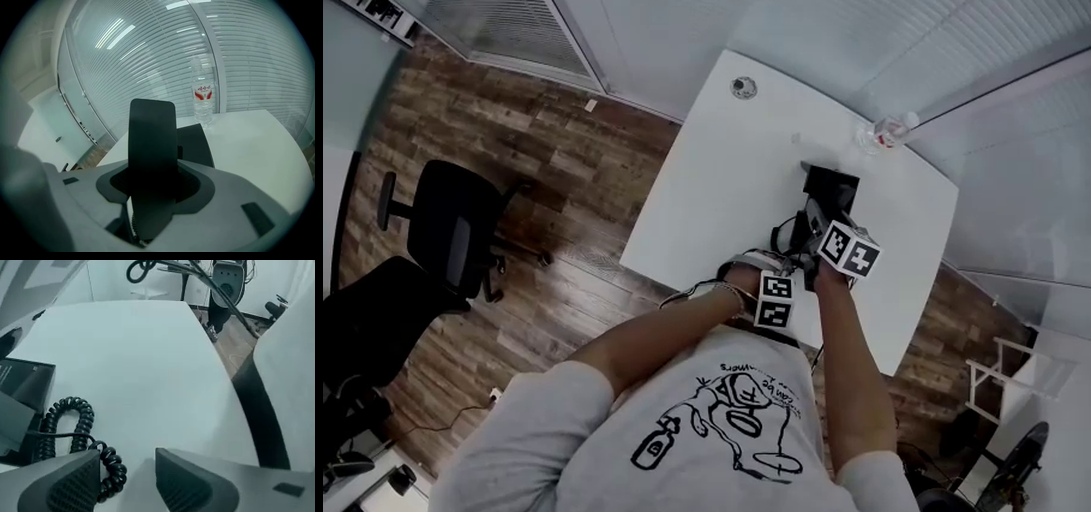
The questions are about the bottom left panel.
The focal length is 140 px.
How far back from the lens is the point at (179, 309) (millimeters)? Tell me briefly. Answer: Looking through the camera, the point at (179, 309) is about 329 millimeters away.
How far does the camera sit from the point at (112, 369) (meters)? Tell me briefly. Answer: From where the picture was taken, the point at (112, 369) is about 0.189 meters away.
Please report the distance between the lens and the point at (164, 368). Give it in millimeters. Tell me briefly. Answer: Looking through the camera, the point at (164, 368) is about 194 millimeters away.
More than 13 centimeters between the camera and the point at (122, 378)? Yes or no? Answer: Yes.
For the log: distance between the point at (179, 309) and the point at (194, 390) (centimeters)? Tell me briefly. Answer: Between the point at (179, 309) and the point at (194, 390), the distance is 25.0 centimeters.
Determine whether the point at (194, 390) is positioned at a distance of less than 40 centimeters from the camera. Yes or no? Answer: Yes.
